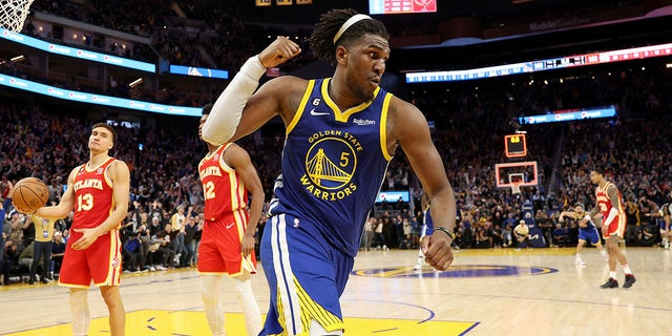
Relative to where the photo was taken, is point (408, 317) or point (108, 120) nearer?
point (408, 317)

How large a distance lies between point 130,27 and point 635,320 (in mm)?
29327

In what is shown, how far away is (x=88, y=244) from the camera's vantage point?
4.60 metres

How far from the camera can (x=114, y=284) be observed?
15.7ft

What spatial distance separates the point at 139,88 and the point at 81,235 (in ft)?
91.2

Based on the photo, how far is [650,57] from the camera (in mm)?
30234

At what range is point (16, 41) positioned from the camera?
77.1 ft

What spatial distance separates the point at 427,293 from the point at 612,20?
2544 centimetres

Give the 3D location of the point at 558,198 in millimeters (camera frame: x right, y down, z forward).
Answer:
(10062, 1403, 25719)

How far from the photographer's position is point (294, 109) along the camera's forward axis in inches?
111

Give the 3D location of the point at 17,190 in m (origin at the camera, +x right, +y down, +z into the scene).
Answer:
(-2.70, 0.19, 4.81)

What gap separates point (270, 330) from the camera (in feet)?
8.54

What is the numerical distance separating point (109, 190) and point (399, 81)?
105ft

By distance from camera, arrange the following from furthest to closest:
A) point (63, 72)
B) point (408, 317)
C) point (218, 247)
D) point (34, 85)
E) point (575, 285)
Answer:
point (63, 72) > point (34, 85) > point (575, 285) > point (408, 317) > point (218, 247)

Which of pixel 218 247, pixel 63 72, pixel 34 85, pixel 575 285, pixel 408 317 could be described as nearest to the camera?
pixel 218 247

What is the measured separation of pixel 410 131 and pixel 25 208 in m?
3.61

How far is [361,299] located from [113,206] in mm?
4584

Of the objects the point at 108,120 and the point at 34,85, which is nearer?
the point at 34,85

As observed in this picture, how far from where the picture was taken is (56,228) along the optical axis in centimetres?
1381

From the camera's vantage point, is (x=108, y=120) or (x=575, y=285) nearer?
(x=575, y=285)

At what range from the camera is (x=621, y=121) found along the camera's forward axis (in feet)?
101

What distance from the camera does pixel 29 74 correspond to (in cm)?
2536

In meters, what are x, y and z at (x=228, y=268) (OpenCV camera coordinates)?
(-0.97, 0.90, 5.11)
